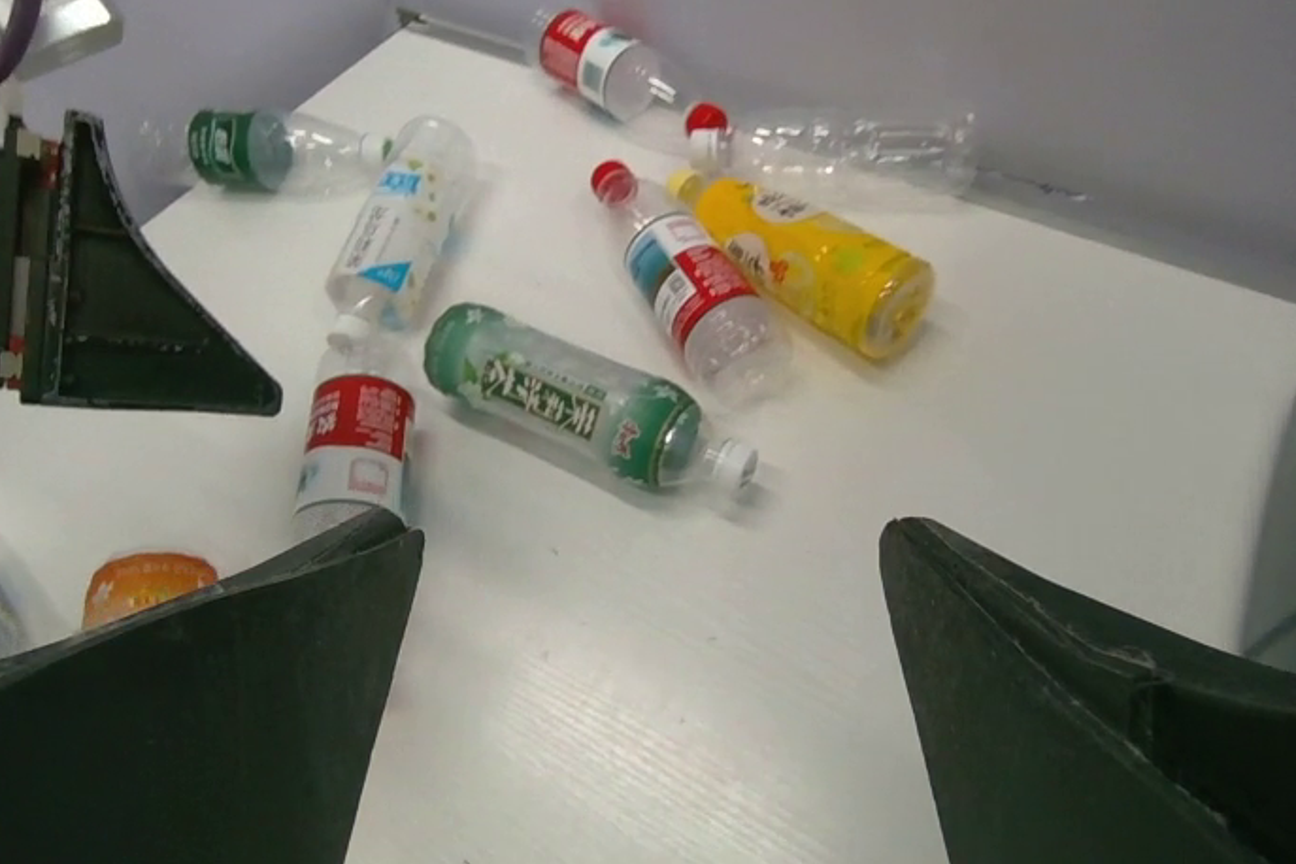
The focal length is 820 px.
Query: Is the gripper opening of 30 millimetres too narrow to fit around the bottle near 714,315?
Result: yes
Query: Answer down or up: on screen, which way is the bottle from the red cap near 708,117?
Result: down
